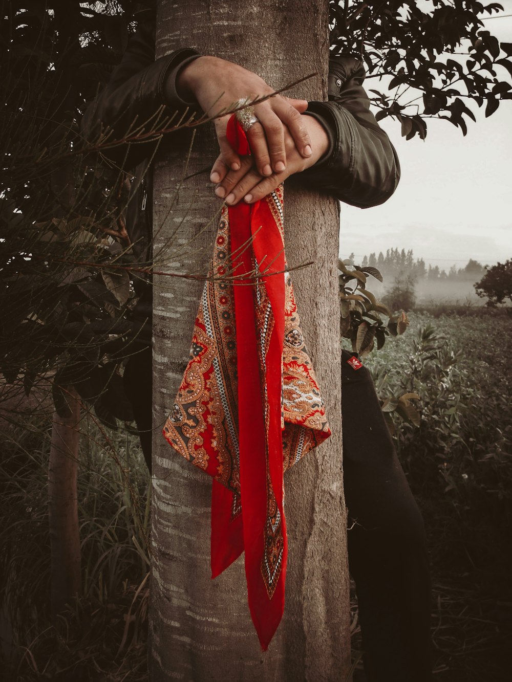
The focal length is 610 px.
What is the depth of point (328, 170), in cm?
75.6
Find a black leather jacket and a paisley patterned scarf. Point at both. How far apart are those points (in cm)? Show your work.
Black leather jacket: at (158, 96), depth ≈ 74.0 cm
Paisley patterned scarf: at (250, 399), depth ≈ 72.4 cm
Offset across the image ≈ 38.4 cm
Depth offset = 74.0 - 72.4 = 1.6 cm
Distance = √(offset across the image² + depth offset²) = √(38.4² + 1.6²) = 38.4 cm
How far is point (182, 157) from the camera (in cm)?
78.6
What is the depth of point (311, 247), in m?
0.817
